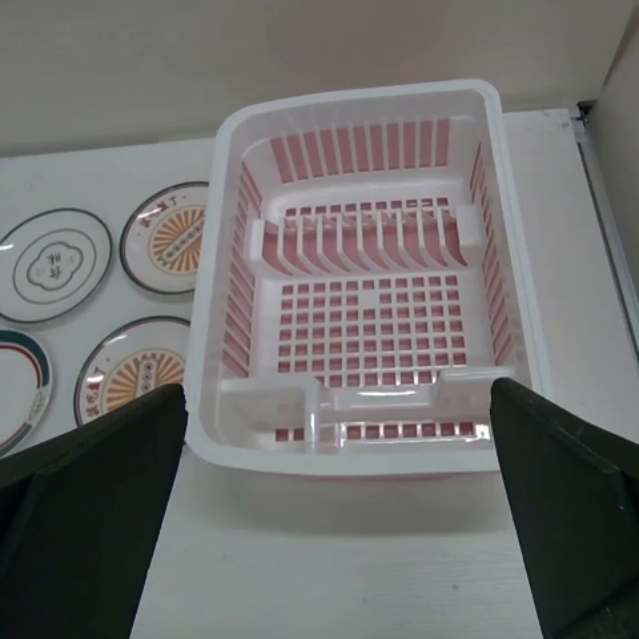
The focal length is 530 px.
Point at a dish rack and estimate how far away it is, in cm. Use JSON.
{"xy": [366, 302], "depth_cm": 62.8}
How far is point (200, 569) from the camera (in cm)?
53.6
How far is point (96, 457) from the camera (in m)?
0.098
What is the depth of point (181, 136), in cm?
79.9
